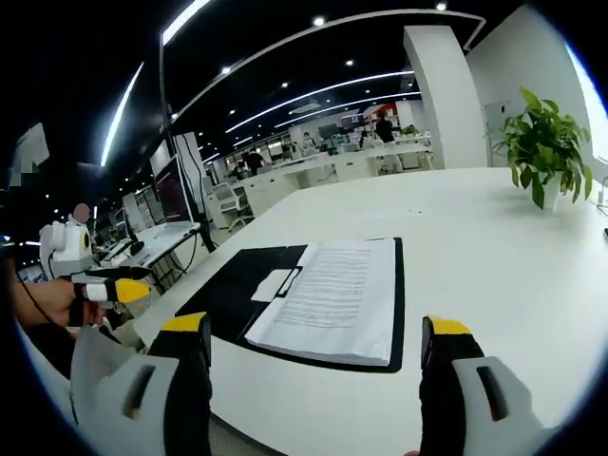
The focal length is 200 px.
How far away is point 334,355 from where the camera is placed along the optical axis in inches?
8.42

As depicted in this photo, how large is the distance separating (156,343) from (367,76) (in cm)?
557.7

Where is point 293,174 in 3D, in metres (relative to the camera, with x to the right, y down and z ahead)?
(-0.289, -0.886, 2.964)

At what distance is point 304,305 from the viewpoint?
318 millimetres

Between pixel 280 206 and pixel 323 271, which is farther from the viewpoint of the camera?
pixel 280 206

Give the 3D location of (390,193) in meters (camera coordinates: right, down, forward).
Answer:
(0.315, -0.156, 0.749)

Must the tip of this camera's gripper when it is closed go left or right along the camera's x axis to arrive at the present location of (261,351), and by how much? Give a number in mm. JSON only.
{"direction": "left", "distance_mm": 80}

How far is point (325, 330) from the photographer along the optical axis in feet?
0.844

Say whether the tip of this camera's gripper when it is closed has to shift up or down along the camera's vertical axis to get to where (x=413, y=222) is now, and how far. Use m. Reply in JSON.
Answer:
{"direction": "up", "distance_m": 0.087}

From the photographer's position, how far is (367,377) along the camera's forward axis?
0.183 meters

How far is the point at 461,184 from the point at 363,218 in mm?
470

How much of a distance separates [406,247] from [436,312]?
185 mm

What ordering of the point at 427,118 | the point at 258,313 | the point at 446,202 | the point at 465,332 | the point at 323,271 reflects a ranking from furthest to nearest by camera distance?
the point at 427,118, the point at 446,202, the point at 323,271, the point at 258,313, the point at 465,332

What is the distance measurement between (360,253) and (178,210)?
624 mm

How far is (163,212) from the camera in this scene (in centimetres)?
71.8

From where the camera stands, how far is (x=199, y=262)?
64.1 centimetres

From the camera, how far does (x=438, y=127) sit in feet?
6.440

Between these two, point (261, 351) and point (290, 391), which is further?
point (261, 351)

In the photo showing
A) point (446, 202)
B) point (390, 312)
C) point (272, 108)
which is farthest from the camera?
point (272, 108)

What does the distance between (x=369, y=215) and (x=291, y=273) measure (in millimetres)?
319

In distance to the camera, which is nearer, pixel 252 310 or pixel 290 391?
pixel 290 391

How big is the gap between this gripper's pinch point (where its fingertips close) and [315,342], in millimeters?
143

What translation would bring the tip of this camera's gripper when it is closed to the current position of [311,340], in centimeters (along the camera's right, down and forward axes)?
(-0.5, 8.6, 12.1)

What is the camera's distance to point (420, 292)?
277 mm

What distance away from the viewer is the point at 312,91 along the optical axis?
167.63 inches

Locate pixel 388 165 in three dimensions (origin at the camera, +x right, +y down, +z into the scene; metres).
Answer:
(1.807, -1.586, 4.353)

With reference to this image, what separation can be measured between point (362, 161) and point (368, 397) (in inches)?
95.50
